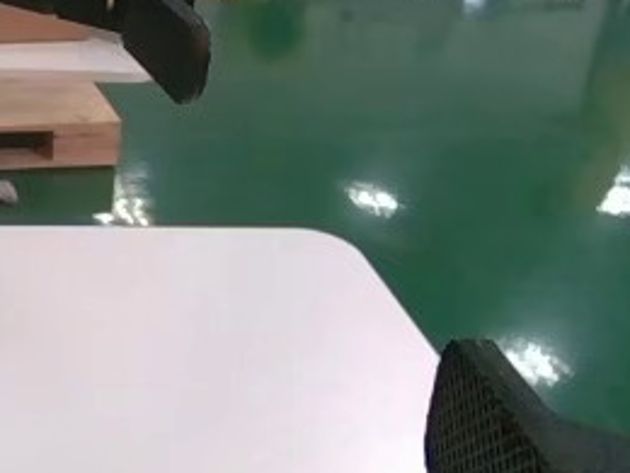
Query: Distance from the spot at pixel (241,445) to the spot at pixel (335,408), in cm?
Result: 8.3 cm.
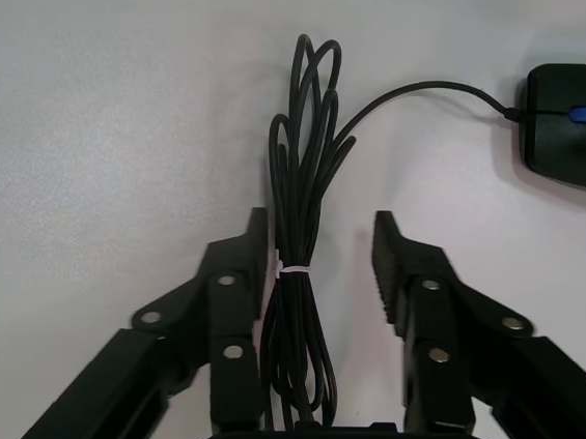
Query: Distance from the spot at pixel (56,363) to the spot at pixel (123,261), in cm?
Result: 4.7 cm.
